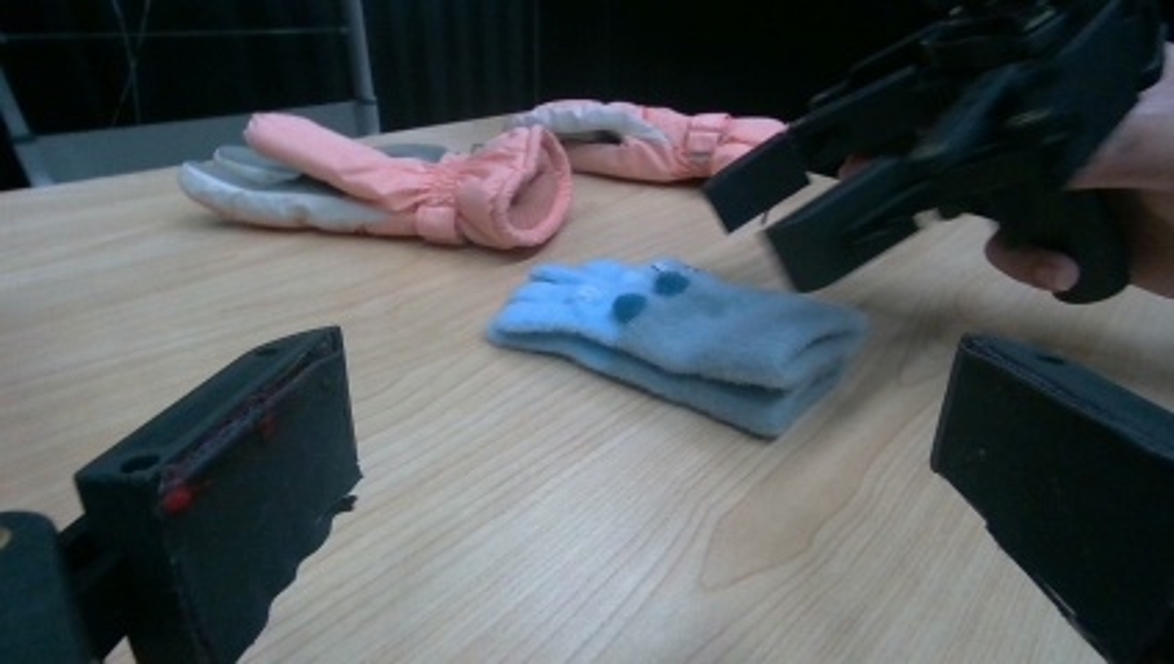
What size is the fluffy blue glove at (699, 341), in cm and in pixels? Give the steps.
Physical span ≈ 13.1 cm
Opposite edges: (519, 288), (835, 381)
Span in pixels = √((835 − 519)² + (381 − 288)²) = 329 px
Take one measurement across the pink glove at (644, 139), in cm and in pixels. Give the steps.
Physical span ≈ 4.9 cm
Opposite edges: (640, 177), (648, 109)
Span in pixels = √((648 − 640)² + (177 − 109)²) = 68 px
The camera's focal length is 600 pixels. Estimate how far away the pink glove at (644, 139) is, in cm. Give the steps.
Distance = focal length × physical span ÷ span in pixels = 600 × 4.9 ÷ 68 = 43.2 cm
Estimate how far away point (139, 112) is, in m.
1.680
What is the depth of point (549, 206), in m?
0.345
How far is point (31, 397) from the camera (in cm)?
20.5
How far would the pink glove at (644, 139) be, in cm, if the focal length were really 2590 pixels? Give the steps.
Distance = focal length × physical span ÷ span in pixels = 2590 × 4.9 ÷ 68 = 186.6 cm
